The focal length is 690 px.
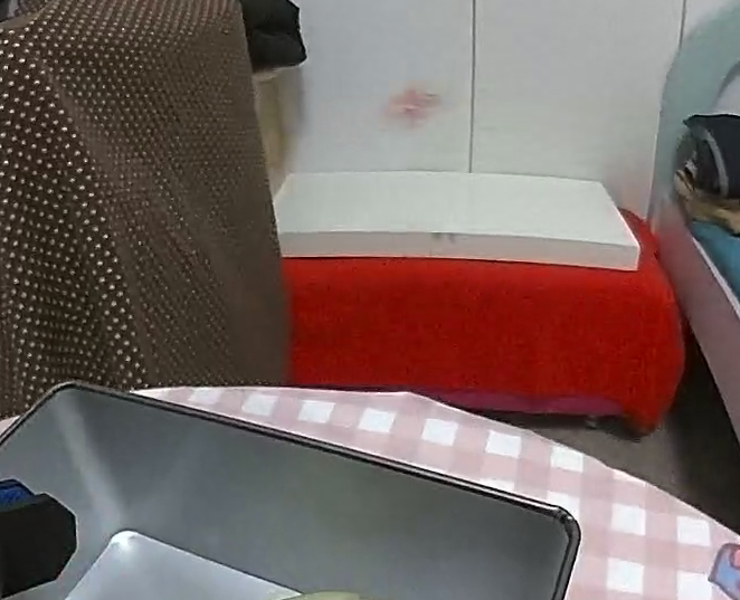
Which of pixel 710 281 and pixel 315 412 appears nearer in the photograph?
pixel 315 412

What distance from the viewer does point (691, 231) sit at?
1153 mm

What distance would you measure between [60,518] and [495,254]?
1065mm

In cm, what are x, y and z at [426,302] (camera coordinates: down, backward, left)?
(0.2, -114.5, -9.2)

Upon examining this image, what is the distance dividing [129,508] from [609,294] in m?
1.025

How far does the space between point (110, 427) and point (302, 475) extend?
0.200ft

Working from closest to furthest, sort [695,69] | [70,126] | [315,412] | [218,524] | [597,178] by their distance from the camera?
[218,524] < [315,412] < [70,126] < [695,69] < [597,178]

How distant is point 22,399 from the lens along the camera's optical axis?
2.208 feet

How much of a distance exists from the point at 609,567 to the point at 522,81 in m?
1.237

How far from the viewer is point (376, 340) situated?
3.880 ft

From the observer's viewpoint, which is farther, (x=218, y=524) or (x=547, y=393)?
(x=547, y=393)

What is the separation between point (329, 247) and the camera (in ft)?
3.847

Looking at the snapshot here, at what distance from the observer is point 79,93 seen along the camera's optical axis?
0.641m

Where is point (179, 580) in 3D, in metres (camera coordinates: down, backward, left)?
(0.087, -0.199, 0.060)

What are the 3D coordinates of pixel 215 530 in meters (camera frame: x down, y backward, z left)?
(0.067, -0.191, 0.045)

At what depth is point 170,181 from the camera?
80.3 centimetres

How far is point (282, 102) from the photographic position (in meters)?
1.357

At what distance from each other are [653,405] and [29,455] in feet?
4.008

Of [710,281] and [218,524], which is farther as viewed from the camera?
[710,281]

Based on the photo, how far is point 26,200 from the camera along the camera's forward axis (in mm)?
606

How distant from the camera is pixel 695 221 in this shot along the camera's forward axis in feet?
3.771

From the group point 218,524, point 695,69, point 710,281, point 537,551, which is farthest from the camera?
point 695,69

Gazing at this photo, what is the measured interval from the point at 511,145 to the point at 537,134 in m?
0.058
